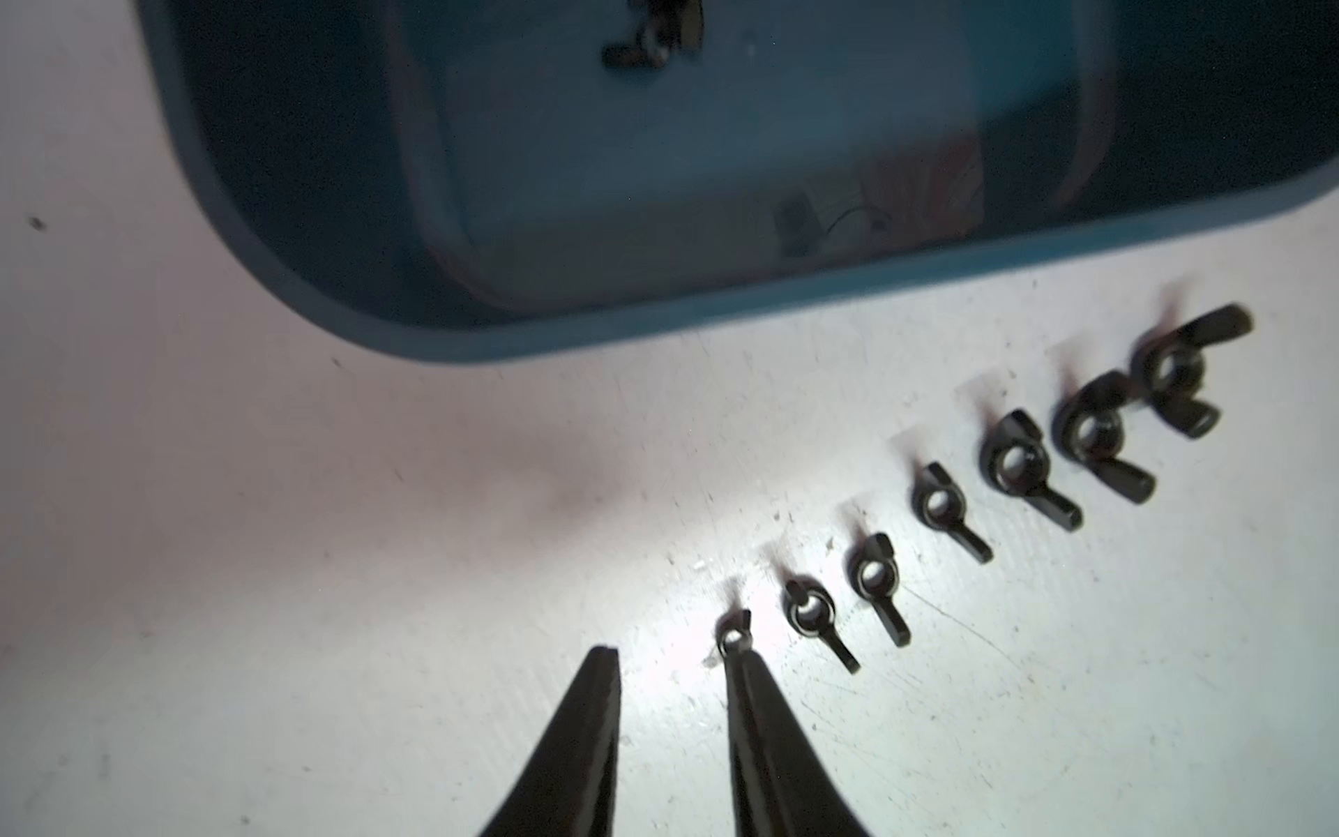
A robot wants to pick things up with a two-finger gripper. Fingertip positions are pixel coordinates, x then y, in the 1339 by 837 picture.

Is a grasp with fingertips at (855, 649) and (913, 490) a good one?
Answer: No

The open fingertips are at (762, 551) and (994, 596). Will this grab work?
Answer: No

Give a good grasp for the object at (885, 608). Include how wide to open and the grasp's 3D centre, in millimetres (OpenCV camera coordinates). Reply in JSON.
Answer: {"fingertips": [[834, 457], [924, 686]], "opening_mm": 80, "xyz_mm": [69, 50, 154]}

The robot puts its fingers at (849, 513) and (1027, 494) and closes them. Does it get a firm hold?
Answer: No

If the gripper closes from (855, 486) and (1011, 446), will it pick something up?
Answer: No

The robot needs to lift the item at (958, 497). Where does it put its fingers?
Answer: [[887, 427], [988, 577]]

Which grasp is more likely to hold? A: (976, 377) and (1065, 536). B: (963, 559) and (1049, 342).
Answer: A

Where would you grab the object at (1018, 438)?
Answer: [[1012, 373], [1024, 548]]

